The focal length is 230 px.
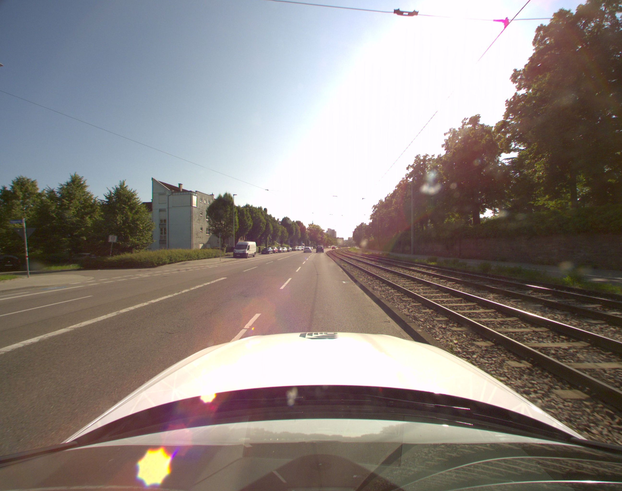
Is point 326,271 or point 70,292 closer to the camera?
point 70,292

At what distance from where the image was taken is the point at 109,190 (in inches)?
955

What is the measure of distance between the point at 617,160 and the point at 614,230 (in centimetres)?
669

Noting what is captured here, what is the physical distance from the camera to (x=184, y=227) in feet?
129

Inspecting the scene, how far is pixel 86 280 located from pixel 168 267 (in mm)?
8150

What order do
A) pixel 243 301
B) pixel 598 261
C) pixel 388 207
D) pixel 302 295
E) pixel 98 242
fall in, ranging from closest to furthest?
pixel 243 301 → pixel 302 295 → pixel 598 261 → pixel 98 242 → pixel 388 207

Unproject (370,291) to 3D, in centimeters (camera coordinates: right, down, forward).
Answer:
(176, 152, 749)

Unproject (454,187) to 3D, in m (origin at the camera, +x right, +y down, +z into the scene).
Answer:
(15.45, -6.24, 25.77)

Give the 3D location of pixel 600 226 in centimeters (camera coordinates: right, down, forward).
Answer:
(1336, -83, 1092)

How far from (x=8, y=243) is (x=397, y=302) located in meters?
49.4

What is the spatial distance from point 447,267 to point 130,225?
29.3m

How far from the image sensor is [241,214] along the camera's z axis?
1721 inches

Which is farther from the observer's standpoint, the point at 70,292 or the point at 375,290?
the point at 70,292

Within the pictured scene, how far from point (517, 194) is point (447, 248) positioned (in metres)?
7.37

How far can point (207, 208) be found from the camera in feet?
143

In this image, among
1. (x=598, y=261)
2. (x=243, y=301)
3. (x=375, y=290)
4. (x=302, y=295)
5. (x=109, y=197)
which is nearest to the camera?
(x=243, y=301)

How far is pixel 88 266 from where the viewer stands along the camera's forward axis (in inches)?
862

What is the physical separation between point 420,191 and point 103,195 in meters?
40.1

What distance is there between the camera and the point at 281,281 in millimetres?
10236

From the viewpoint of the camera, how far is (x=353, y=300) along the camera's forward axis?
6678 mm

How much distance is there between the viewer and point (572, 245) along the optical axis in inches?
497

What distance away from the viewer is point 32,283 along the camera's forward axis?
463 inches

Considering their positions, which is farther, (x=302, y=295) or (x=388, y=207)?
(x=388, y=207)
